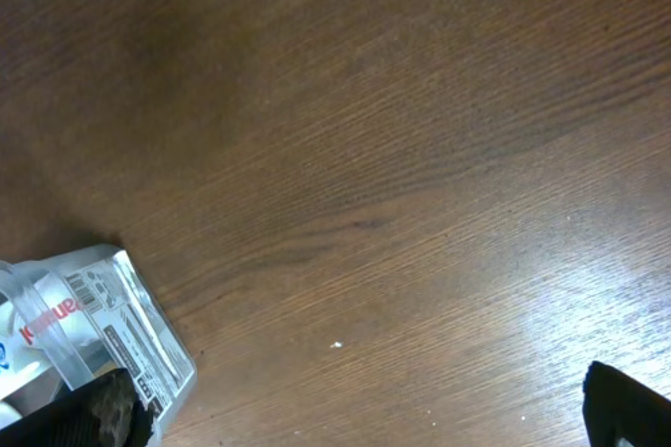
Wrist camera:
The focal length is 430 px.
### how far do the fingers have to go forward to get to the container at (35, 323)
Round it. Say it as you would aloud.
eight centimetres

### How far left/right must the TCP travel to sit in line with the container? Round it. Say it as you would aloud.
fourteen centimetres left

